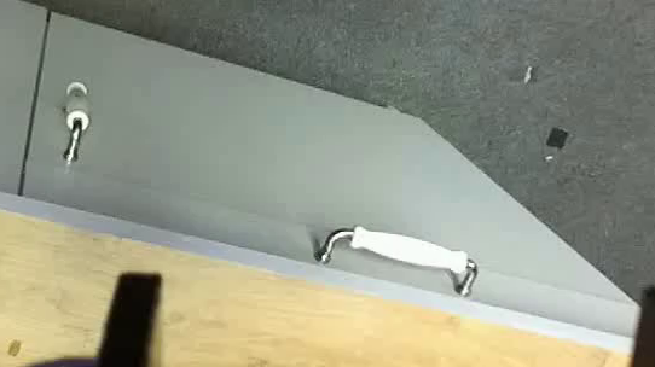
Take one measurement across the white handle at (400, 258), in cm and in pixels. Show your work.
Actual size ~ 14.0 cm
Edge pixels: (322, 240), (478, 276)
Apparent size = sqrt((478 - 322)**2 + (276 - 240)**2) = 160 px
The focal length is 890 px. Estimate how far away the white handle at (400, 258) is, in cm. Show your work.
Depth = focal length * actual size / apparent size = 890 * 14.0 / 160 = 77.9 cm
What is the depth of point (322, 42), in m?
1.549
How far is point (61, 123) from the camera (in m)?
0.900
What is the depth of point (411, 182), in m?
1.102
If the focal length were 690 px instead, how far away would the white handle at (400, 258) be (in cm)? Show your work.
Depth = focal length * actual size / apparent size = 690 * 14.0 / 160 = 60.4 cm
